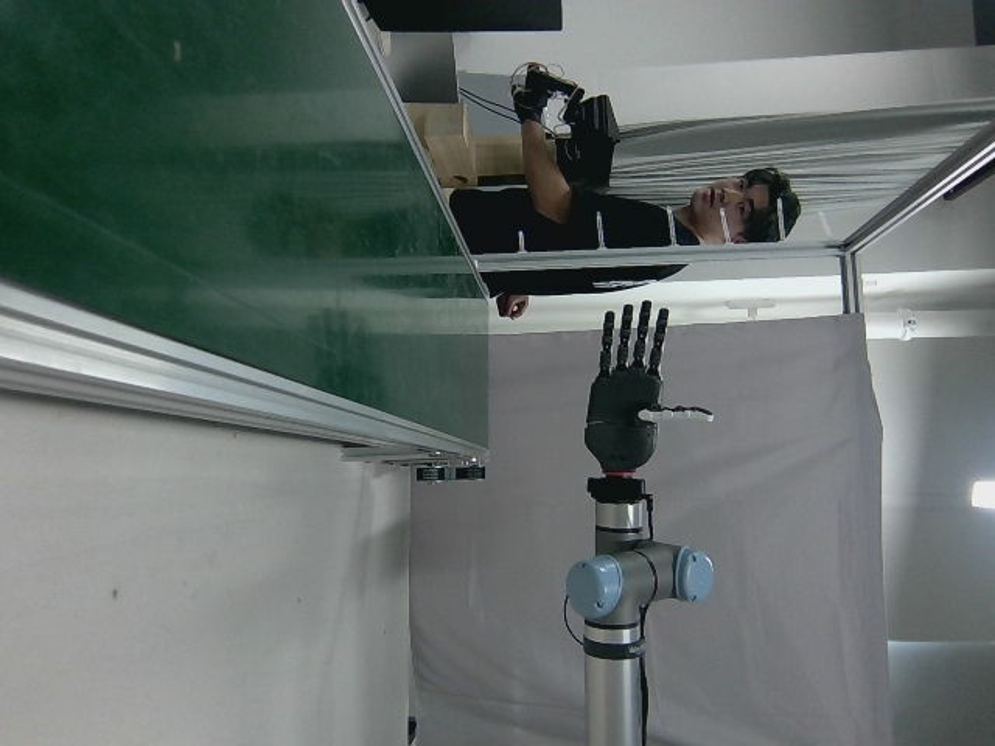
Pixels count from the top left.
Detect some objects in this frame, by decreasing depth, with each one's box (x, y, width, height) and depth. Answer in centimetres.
- grey curtain: [609, 99, 386, 114]; 248.4 cm
- grey curtain: [410, 317, 481, 429]; 143.9 cm
- black motion capture glove: [585, 302, 84, 172]; 112.3 cm

